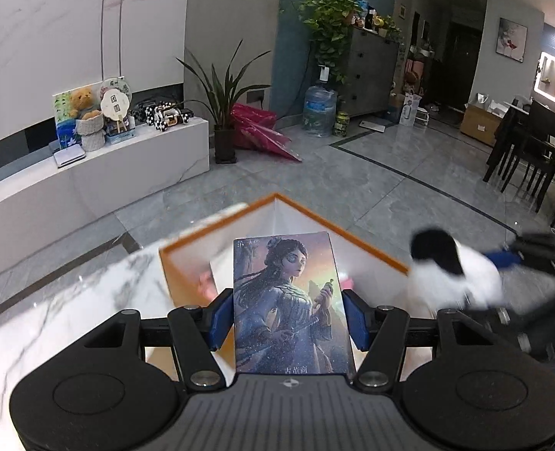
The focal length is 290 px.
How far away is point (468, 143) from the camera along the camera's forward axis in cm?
284.6

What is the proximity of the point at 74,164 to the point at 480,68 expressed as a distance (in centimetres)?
450.3

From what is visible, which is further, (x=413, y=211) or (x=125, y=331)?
(x=413, y=211)

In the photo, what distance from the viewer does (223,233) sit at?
400 millimetres

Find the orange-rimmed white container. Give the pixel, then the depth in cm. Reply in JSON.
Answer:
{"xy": [366, 245], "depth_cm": 36.4}

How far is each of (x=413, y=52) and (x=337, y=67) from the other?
2.82 m

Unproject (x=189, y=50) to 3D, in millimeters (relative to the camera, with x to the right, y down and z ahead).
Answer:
(-516, -997, 1365)

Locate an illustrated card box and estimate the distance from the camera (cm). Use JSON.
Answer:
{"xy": [293, 308], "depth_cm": 12.6}

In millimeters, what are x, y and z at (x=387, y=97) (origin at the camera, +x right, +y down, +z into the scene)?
(1233, -1457, 2849)

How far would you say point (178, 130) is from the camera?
132.4cm

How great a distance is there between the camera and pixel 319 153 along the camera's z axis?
6.312ft

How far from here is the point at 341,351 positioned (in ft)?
0.37

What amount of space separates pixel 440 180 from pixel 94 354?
7.059 feet

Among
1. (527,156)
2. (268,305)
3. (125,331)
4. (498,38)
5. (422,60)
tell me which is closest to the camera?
(125,331)

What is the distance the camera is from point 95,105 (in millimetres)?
1053

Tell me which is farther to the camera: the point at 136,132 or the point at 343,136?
the point at 343,136

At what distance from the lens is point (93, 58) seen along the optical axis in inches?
38.84

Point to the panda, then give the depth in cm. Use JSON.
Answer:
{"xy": [454, 274], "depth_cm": 15.9}

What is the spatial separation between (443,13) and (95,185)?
623.0cm

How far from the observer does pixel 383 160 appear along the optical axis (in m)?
1.97
